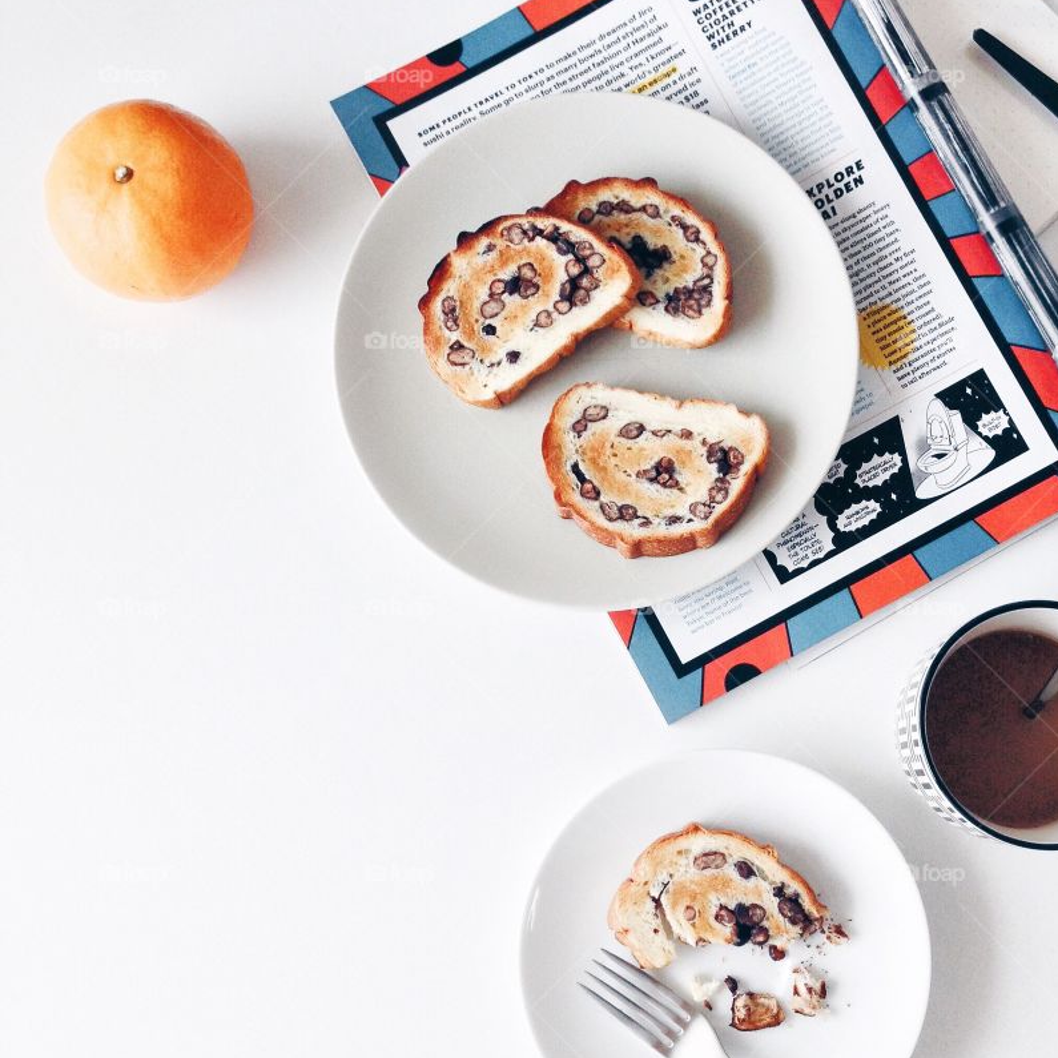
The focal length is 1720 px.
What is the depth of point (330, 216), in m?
0.693
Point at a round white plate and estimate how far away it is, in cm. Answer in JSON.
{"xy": [501, 450], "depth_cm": 66.7}
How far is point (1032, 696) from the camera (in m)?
0.631
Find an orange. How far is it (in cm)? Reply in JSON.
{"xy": [148, 201], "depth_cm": 63.9}
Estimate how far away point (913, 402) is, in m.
0.681
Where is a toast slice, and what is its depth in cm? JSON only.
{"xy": [651, 466], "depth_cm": 66.0}
